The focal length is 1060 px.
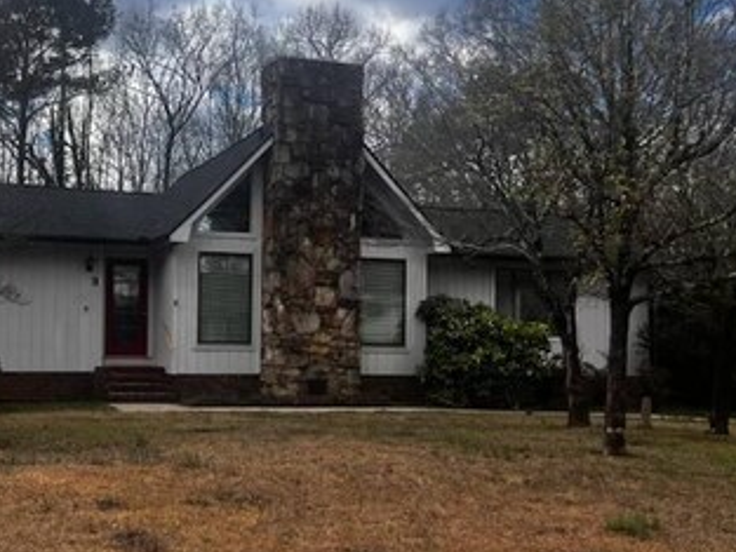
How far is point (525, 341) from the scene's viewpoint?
63.9 feet

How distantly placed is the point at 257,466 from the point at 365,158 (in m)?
10.6

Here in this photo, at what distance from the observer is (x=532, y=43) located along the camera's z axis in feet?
41.3

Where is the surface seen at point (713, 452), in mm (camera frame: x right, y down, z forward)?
(3784, 1957, 12275)

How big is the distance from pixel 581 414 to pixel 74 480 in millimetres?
9117

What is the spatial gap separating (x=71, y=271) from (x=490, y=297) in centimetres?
816

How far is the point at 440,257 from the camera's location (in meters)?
20.7

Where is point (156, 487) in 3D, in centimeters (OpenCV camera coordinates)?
(-153, 153, 752)

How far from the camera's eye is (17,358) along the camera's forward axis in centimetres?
1765

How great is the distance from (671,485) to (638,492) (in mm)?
654

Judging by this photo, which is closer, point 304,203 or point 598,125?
point 598,125

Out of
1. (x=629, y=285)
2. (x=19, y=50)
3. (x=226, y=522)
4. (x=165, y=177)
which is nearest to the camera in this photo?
(x=226, y=522)

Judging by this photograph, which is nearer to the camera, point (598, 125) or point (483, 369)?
point (598, 125)

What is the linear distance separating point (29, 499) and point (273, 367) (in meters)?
11.1

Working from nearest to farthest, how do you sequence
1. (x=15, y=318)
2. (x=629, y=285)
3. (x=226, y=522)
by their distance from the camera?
(x=226, y=522), (x=629, y=285), (x=15, y=318)

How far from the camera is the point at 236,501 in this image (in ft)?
23.6

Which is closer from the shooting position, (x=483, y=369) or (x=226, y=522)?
(x=226, y=522)

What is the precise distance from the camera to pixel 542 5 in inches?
487

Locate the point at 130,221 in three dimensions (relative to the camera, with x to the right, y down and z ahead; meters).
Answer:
(-4.34, -0.99, 19.06)

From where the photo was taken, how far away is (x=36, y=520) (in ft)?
20.5

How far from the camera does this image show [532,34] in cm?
1250

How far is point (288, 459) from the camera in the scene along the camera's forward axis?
9293 millimetres

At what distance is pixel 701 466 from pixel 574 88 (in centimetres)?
419
